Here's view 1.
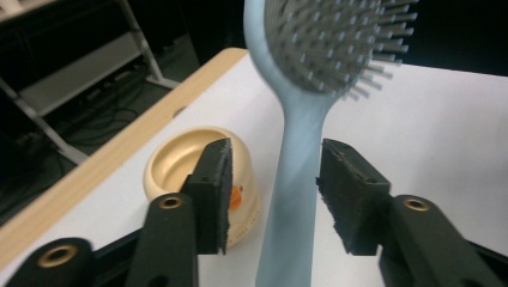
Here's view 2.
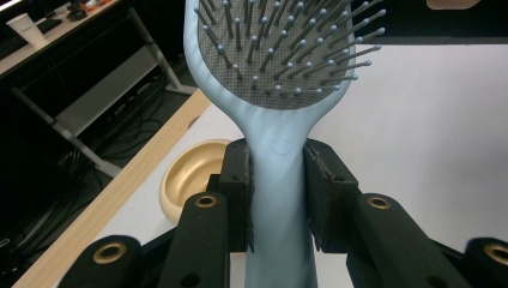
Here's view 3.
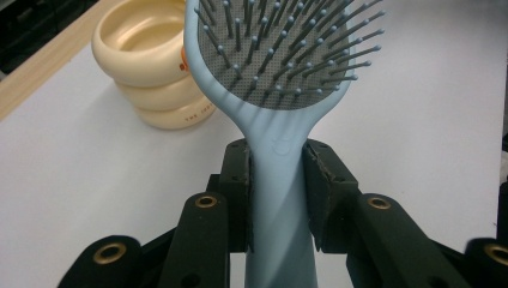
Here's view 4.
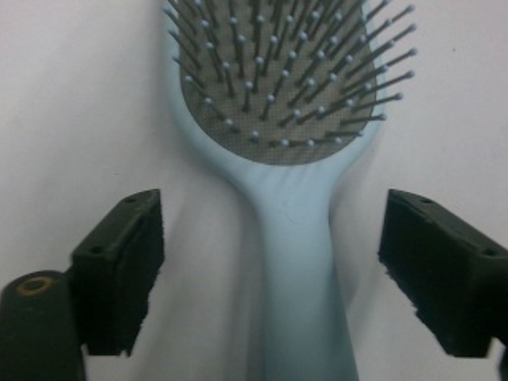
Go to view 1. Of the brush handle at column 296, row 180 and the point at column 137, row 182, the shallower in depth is the brush handle at column 296, row 180.
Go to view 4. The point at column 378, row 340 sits 11.2 centimetres from the camera.
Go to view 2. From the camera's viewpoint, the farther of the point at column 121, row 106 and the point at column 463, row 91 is the point at column 121, row 106.
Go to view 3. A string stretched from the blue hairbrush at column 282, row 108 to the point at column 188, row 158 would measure 19.3 centimetres.
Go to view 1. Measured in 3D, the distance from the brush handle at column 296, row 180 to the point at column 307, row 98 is 4.0 centimetres.
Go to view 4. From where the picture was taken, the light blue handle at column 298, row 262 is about 9.8 centimetres away.
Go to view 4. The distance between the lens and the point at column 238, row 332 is 10.8 centimetres.
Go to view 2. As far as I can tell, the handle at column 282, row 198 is 8.4 centimetres from the camera.
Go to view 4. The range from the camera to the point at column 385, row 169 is 12.5 centimetres.
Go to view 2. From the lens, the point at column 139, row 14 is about 173.0 centimetres away.
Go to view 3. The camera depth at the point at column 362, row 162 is 24.6 centimetres.
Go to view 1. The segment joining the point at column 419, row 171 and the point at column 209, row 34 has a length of 139.6 centimetres.
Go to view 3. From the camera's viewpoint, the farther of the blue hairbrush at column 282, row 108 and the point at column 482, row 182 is the point at column 482, row 182.
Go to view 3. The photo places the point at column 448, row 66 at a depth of 29.4 centimetres.
